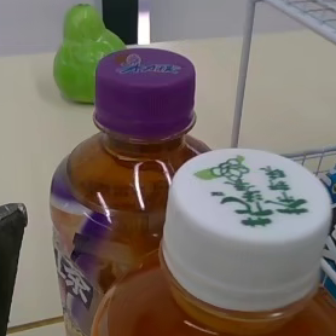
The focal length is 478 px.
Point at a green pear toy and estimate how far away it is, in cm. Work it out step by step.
Location: (85, 50)
Edge pixels: (60, 91), (102, 17)
Span in the image = √((102 − 60)² + (91 − 17)²) = 85 px
Physical span ≈ 7.8 cm
Distance = focal length × physical span ÷ span in the image = 478 × 7.8 ÷ 85 = 43.9 cm
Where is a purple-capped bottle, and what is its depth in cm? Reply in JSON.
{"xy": [131, 142], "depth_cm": 13.5}
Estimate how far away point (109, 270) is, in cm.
14.8
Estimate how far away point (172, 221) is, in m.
0.079
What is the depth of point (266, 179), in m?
0.081
